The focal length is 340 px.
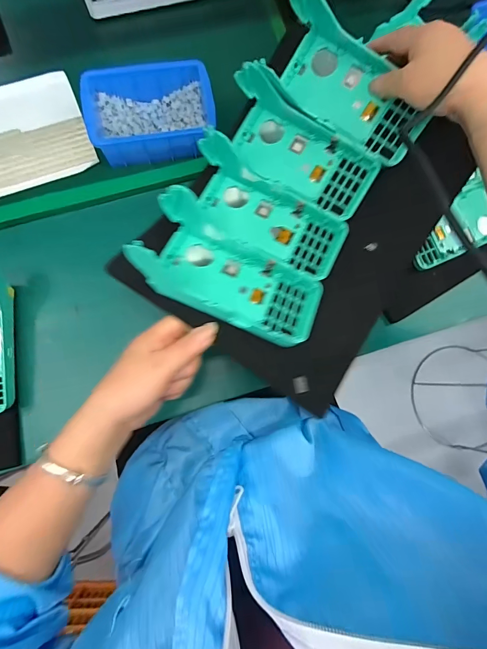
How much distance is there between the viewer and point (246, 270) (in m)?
0.340

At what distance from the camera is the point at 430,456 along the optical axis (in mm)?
846

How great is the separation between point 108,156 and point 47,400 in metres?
0.309

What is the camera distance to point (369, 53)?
0.336m

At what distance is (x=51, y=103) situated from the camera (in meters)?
0.455

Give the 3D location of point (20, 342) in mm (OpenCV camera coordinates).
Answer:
(-271, 22, 410)

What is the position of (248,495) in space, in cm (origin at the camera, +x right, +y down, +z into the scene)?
(0.4, 12.2, 24.1)

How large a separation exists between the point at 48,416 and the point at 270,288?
31.5 cm

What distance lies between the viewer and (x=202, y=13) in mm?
519

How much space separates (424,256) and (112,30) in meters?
0.549

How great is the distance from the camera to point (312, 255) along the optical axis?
35.8 cm

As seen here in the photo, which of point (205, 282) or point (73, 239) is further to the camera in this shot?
point (73, 239)

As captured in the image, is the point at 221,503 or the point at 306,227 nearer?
the point at 221,503

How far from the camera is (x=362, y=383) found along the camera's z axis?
37.42 inches

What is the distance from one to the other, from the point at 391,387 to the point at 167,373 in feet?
2.613

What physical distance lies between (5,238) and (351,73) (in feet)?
1.441

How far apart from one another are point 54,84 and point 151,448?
0.502 metres

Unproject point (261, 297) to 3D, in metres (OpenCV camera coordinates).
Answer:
(0.017, -0.026, 0.329)

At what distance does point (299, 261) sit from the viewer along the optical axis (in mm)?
356

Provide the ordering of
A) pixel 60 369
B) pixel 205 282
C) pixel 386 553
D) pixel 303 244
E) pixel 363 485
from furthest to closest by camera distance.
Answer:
pixel 60 369
pixel 303 244
pixel 205 282
pixel 363 485
pixel 386 553

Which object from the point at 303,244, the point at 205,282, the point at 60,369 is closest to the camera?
the point at 205,282

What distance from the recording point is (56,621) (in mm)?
262

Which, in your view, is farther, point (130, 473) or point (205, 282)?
point (130, 473)
